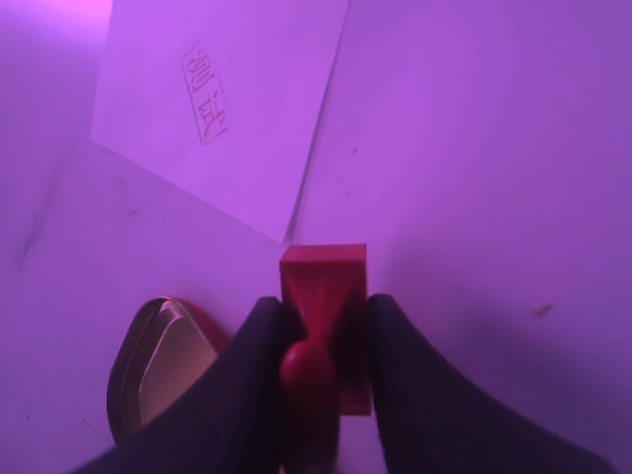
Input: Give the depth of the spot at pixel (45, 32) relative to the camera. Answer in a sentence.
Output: Looking through the camera, the spot at pixel (45, 32) is about 11.7 inches away.
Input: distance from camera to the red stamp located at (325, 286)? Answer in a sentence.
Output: The estimated depth of the red stamp located at (325, 286) from the camera is 4.3 inches.
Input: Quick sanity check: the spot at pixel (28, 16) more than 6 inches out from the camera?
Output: yes
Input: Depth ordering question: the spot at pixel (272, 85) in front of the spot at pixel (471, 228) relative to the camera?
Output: no
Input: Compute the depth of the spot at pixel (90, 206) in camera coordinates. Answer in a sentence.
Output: The distance from the camera to the spot at pixel (90, 206) is 10.0 inches.
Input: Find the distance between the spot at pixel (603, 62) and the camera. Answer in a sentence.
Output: From where the picture was taken, the spot at pixel (603, 62) is about 4.3 inches away.
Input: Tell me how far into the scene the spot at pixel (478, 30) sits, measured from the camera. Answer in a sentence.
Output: The distance between the lens and the spot at pixel (478, 30) is 5.0 inches.
